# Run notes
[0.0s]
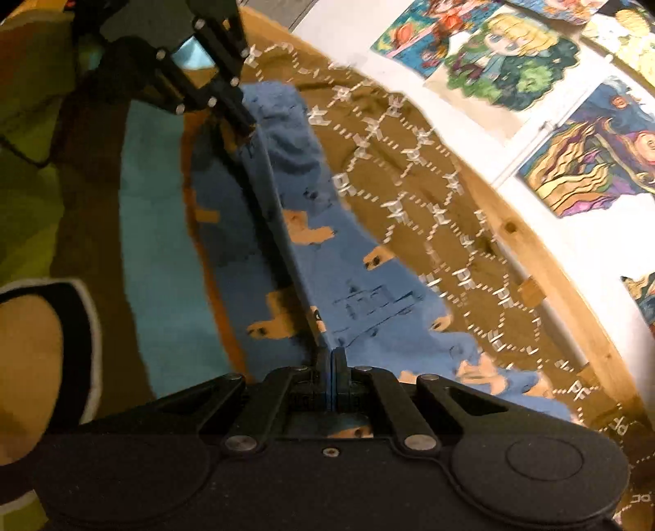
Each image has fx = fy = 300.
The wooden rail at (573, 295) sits 390 mm from the camera.
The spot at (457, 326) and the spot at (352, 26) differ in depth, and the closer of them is the spot at (457, 326).
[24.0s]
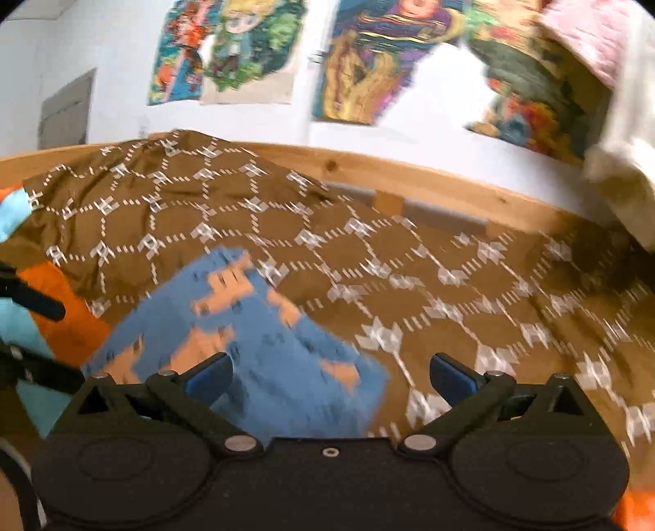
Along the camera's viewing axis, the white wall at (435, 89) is 449 mm out.
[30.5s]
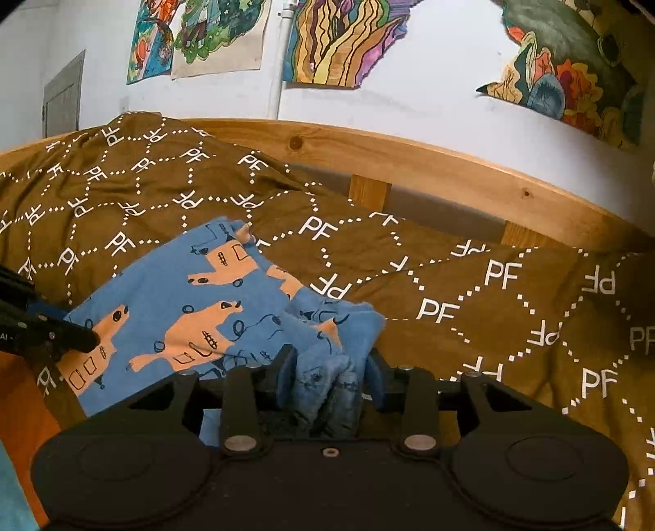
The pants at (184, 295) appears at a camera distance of 205 mm.
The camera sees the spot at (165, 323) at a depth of 188 mm.
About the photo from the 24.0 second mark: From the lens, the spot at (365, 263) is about 410 mm away.
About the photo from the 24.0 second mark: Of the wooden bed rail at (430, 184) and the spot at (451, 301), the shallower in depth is the spot at (451, 301).
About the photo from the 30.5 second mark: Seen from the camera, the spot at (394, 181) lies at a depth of 340 mm.
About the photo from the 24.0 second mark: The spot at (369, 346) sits 248 mm from the camera.
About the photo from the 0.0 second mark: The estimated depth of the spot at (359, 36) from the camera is 731 mm.
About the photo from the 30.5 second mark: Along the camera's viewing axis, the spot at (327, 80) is 381 mm out.
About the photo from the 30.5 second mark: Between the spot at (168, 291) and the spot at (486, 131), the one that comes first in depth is the spot at (168, 291).
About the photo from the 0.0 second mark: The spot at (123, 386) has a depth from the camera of 130 mm.
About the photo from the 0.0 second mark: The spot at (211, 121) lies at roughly 273 mm from the camera.
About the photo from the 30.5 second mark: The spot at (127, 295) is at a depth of 202 mm.
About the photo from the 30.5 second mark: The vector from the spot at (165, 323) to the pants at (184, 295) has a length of 27 mm.
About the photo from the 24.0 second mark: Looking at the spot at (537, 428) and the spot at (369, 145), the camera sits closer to the spot at (537, 428).
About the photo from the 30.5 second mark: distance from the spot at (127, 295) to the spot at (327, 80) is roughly 389 mm
